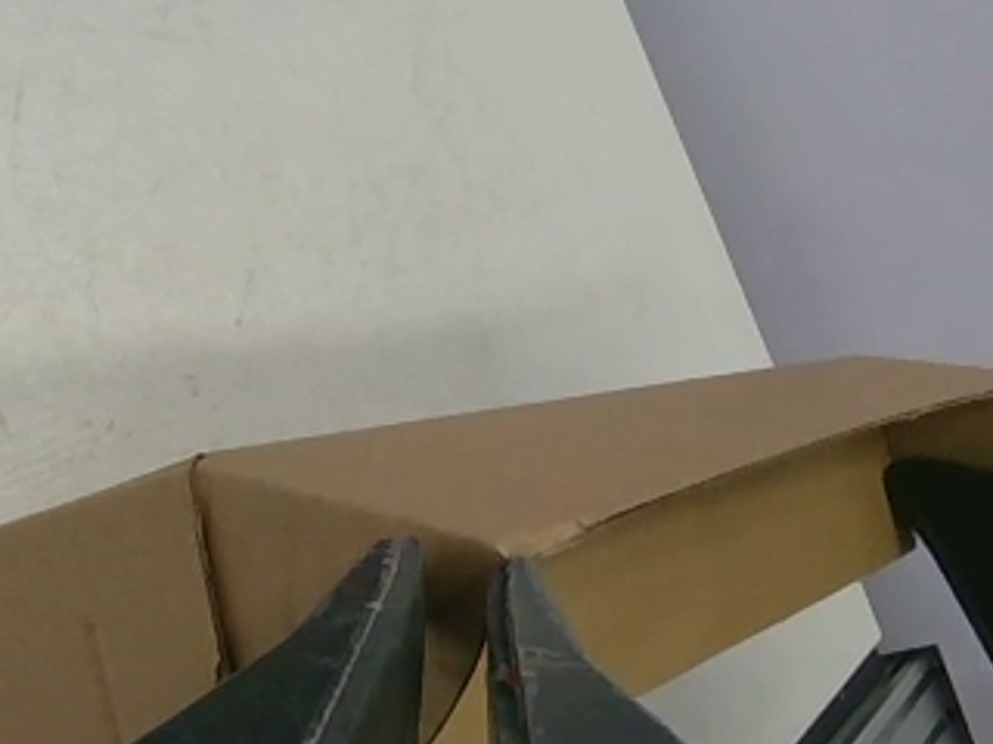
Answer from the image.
the plain brown cardboard paper box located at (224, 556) L/R of the fingertips: left
range to the plain brown cardboard paper box (centimeters): 18.1
